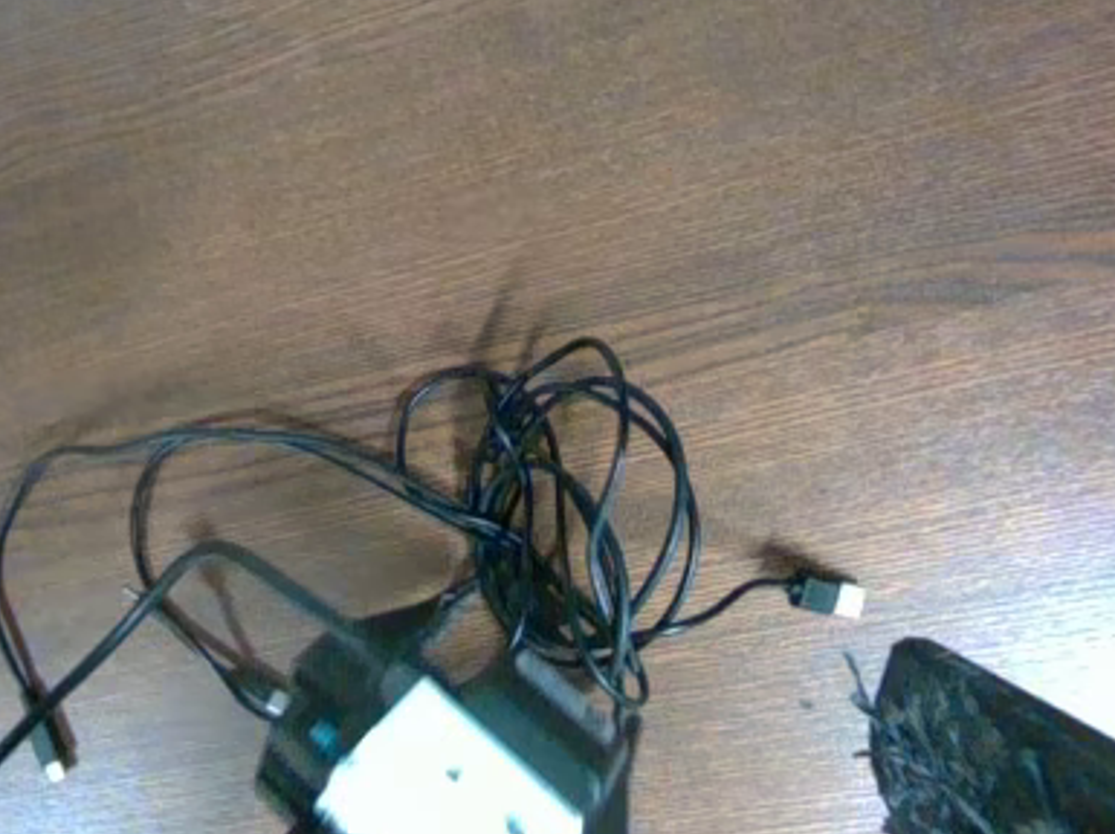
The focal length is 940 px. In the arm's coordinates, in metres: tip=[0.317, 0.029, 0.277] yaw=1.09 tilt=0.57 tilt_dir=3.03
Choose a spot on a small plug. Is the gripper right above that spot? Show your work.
Small plug: at (829, 597)
Where the gripper would land: (599, 497)
Error right in the picture ≈ 0.083 m
Error up in the picture ≈ -0.036 m
Picture right, in the arm's axes = (cos(yaw), sin(yaw)) = (cos(1.09), sin(1.09)) = (0.462, 0.887)
Picture up, in the arm's axes = (-sin(yaw), cos(yaw)) = (-0.887, 0.462)
Move = error right × picture right + error up × picture up = 0.083 × (0.462, 0.887) + (-0.036) × (-0.887, 0.462) = (0.070, 0.057) m
New position = tip + move = (0.317, 0.029) + (0.070, 0.057) = (0.387, 0.086) m
Distance to move = √(0.070² + 0.057²) = 0.090 m
Lined up (within 0.02 m)? 0.090 ≥ 0.02, so no
